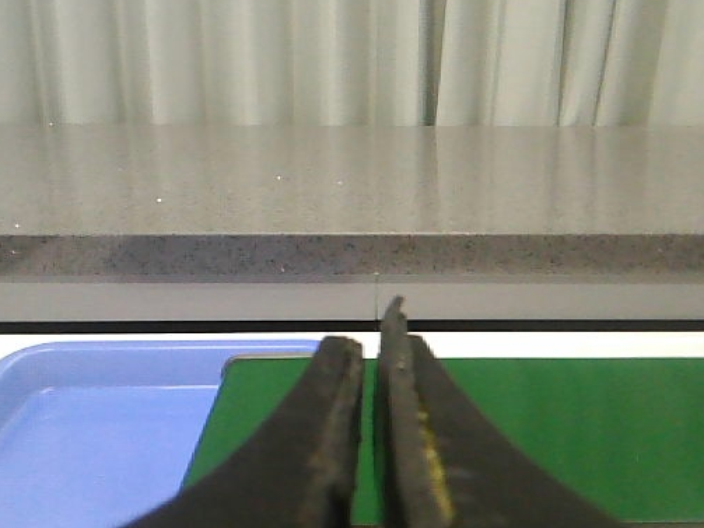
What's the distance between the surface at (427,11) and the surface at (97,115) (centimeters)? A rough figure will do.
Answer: 55cm
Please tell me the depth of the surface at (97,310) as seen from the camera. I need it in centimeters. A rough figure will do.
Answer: 64cm
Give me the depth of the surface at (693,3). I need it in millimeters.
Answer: 1039mm
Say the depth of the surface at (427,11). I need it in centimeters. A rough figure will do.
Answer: 103cm
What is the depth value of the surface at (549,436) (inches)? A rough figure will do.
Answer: 14in
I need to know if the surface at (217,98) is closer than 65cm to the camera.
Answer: No
